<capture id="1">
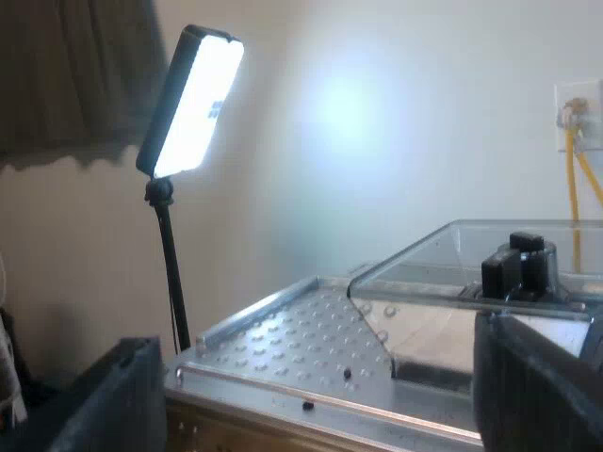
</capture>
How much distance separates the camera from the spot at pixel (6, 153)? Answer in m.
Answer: 2.43 m
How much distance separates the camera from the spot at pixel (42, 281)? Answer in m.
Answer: 2.56 m
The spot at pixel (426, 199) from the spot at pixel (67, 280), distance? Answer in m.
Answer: 1.74 m
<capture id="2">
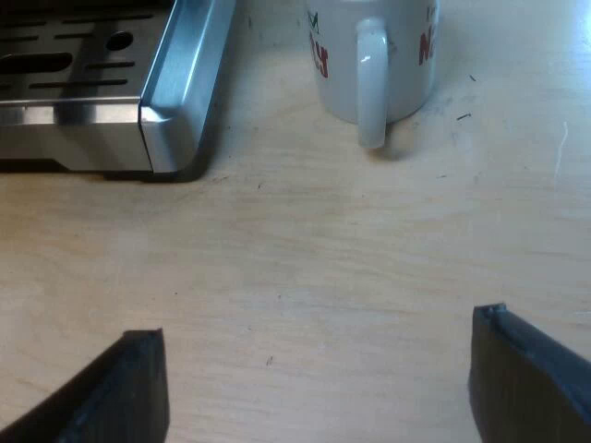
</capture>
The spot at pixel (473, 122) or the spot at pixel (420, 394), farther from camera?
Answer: the spot at pixel (473, 122)
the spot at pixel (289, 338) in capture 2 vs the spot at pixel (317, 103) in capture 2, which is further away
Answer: the spot at pixel (317, 103) in capture 2
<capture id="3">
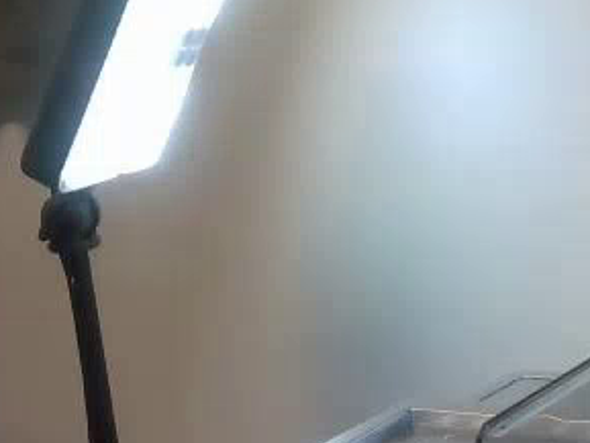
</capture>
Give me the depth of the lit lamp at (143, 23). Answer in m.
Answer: 1.15 m
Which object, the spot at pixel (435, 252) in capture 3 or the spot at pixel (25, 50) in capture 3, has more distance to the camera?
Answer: the spot at pixel (25, 50) in capture 3
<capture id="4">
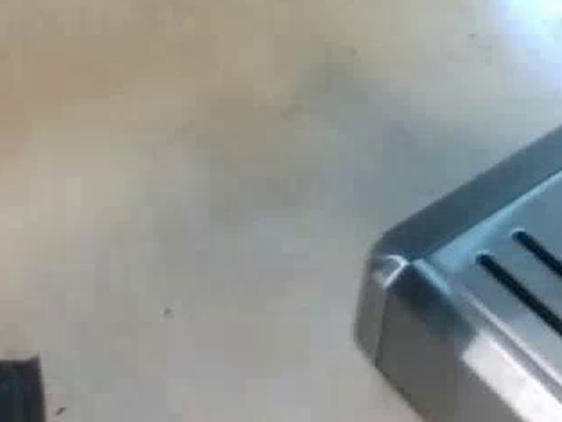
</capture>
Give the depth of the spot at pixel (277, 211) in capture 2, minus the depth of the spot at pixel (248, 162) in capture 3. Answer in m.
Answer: -1.28 m
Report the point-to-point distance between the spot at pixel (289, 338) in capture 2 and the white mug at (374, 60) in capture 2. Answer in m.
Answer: 0.16 m
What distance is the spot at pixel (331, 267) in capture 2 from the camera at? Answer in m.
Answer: 0.32 m
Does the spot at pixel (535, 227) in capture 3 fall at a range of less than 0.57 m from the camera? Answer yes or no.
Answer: no
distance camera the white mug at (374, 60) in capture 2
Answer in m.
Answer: 0.30 m
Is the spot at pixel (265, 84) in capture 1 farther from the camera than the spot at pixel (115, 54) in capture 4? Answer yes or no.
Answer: yes
